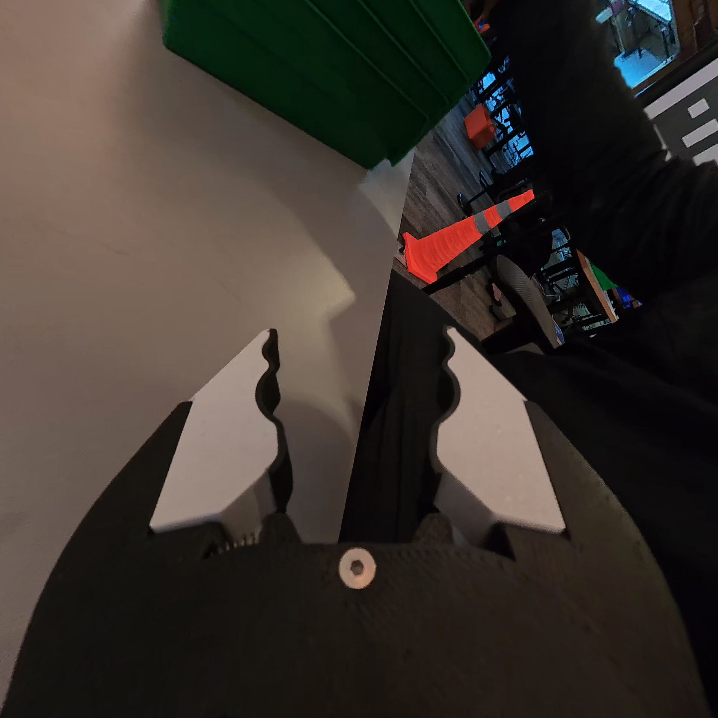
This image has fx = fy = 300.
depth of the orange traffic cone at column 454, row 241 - 1.729 meters
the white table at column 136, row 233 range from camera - 0.202 meters
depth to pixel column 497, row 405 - 0.087 meters
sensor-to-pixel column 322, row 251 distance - 0.324 meters
